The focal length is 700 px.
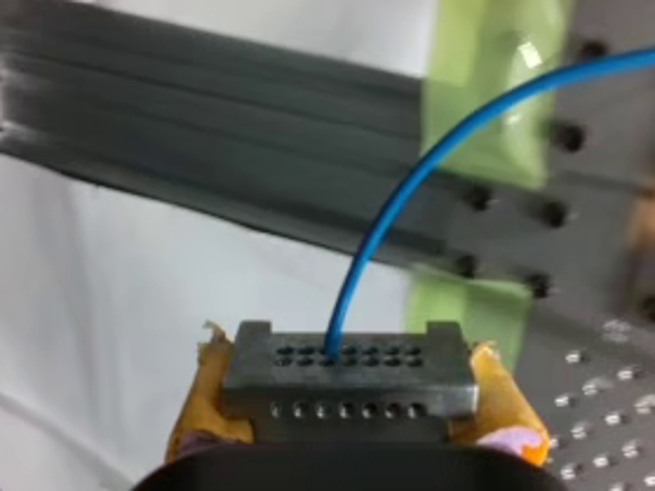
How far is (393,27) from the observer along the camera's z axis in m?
0.29

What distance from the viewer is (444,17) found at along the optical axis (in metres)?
0.28

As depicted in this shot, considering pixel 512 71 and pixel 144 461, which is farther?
pixel 144 461

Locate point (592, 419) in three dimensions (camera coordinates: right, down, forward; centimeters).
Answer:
(10.8, 7.1, 28.4)

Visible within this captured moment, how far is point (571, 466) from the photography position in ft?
0.96

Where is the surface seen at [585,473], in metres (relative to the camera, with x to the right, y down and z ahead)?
(0.107, 0.095, 0.290)

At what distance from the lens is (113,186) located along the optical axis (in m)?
0.39

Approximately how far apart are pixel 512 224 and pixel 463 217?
21 mm

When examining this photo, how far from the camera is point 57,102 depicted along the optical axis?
15.76 inches

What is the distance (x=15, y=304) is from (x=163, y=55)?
206 mm

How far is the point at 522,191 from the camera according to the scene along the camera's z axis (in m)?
0.28

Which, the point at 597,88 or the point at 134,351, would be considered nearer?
the point at 597,88

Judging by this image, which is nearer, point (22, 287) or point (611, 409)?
point (611, 409)

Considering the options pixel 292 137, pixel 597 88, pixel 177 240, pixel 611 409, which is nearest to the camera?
pixel 597 88

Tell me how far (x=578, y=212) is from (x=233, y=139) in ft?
0.55

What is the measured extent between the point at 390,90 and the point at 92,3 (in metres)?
0.17

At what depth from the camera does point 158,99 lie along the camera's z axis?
0.36 metres

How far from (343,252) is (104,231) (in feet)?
0.49

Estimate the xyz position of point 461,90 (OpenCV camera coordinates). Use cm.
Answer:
(5.2, -6.0, 27.7)

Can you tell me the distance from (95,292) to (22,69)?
13.2cm

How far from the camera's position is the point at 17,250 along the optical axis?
0.44 metres

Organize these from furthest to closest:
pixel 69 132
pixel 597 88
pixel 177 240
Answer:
pixel 69 132 → pixel 177 240 → pixel 597 88

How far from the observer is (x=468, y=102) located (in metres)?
0.28
